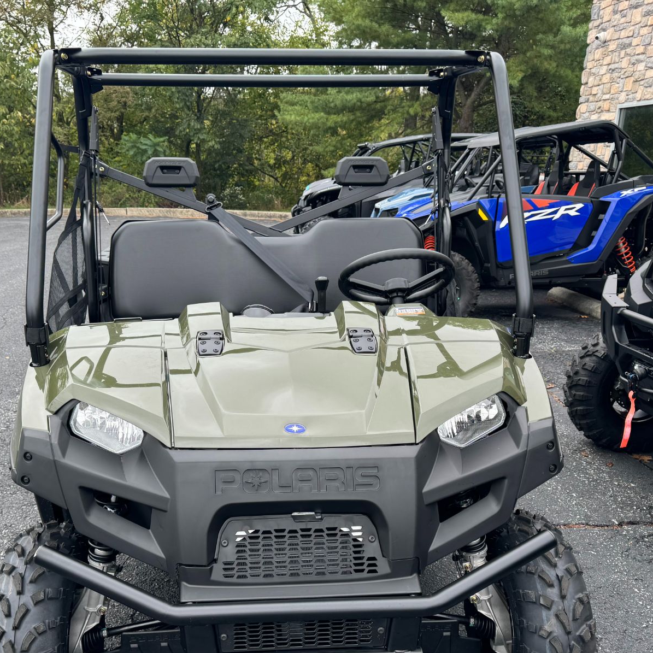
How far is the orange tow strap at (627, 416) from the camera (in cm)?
337.7
